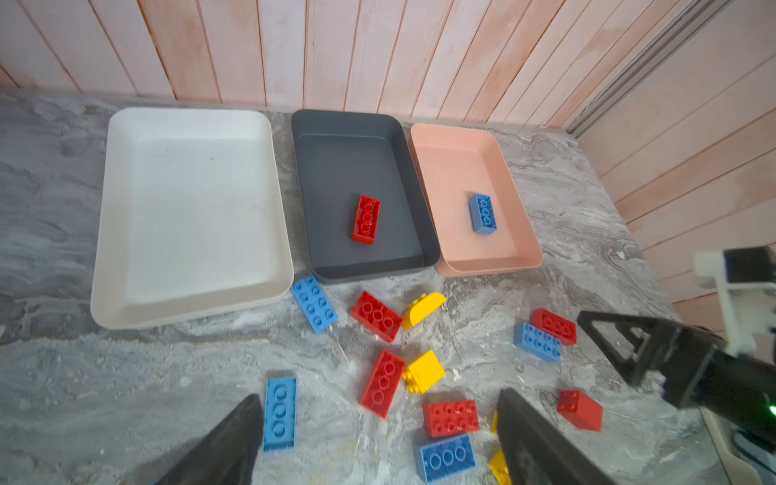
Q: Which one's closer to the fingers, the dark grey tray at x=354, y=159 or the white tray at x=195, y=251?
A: the white tray
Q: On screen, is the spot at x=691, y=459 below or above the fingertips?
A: below
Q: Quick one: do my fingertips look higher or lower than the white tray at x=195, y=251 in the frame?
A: lower
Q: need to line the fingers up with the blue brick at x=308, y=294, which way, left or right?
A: left
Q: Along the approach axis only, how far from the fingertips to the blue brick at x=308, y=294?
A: around 9 inches
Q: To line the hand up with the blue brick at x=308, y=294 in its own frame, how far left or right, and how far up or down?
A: left 3 inches, down 4 inches
